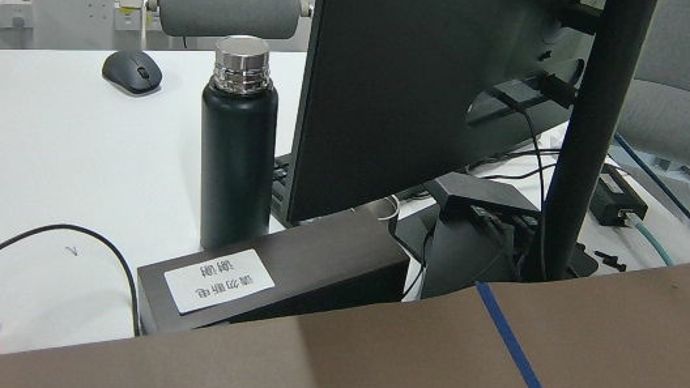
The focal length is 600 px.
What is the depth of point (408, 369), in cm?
40.8
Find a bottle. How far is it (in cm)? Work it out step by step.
Location: (239, 94)
Edges: (201, 141), (273, 144)
Size in the image = √((273 − 201)² + (144 − 141)²) = 72 px
True size ≈ 6.5 cm
Depth = focal length × true size ÷ size in the image = 600 × 6.5 ÷ 72 = 54.2 cm
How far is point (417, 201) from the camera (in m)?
0.740
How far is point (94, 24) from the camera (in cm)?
215.8
